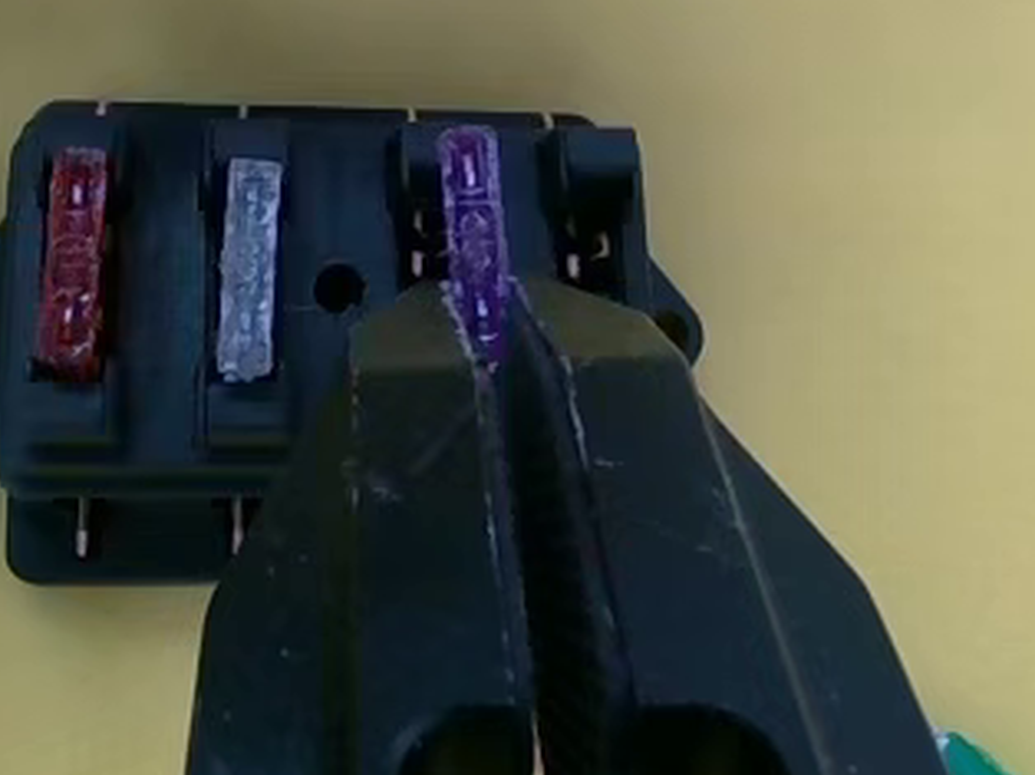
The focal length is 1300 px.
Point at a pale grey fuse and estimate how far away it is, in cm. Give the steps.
Position in the image: (255, 176)
Endpoints: (244, 381), (253, 160)
Span in the image = sqrt((253 - 244)**2 + (381 - 160)**2) = 221 px
Physical span ~ 2.1 cm
Depth = focal length * physical span / span in the image = 1300 * 2.1 / 221 = 12.4 cm
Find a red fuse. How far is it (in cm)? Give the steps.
Position in the image: (74, 265)
Endpoints: (65, 381), (82, 150)
Span in the image = sqrt((82 - 65)**2 + (381 - 150)**2) = 232 px
Physical span ~ 2.2 cm
Depth = focal length * physical span / span in the image = 1300 * 2.2 / 232 = 12.3 cm
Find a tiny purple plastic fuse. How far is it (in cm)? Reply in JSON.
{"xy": [469, 150], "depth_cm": 12.2}
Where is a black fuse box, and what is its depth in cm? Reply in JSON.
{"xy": [140, 469], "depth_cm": 11.6}
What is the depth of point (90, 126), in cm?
12.5
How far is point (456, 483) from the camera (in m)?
0.07
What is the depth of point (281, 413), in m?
0.12
